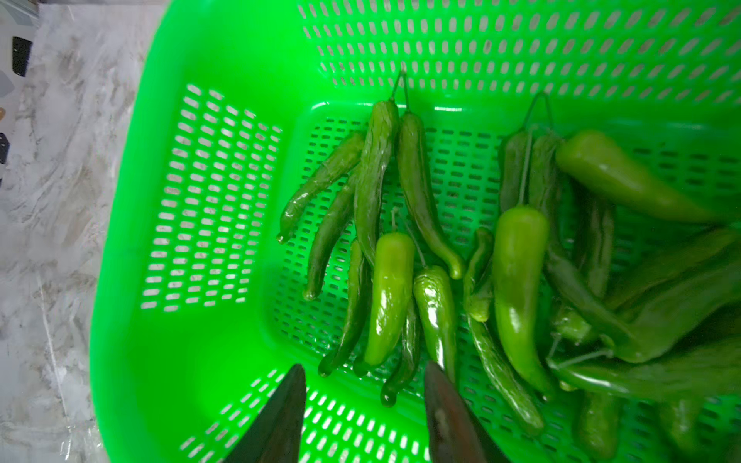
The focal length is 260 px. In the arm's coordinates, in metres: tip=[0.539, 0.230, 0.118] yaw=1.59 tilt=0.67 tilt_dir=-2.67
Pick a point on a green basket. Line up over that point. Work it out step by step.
Green basket: pixel (266, 76)
Spot straight below the gripper: (400, 337)
Error right in the image ≈ -0.082 m
Error up in the image ≈ 0.154 m
Image right, in the arm's axes = (cos(yaw), sin(yaw)) = (cos(1.59), sin(1.59)) = (-0.019, 1.000)
Image up, in the arm's axes = (-sin(yaw), cos(yaw)) = (-1.000, -0.019)
Move = error right × image right + error up × image up = -0.082 × (-0.019, 1.000) + 0.154 × (-1.000, -0.019) = (-0.152, -0.085) m
Target = tip + move = (0.539, 0.230) + (-0.152, -0.085) = (0.387, 0.145) m
Distance to move = √((-0.152)² + (-0.085)²) = 0.174 m
Already lined up (within 0.02 m)? 0.174 ≥ 0.02, so no
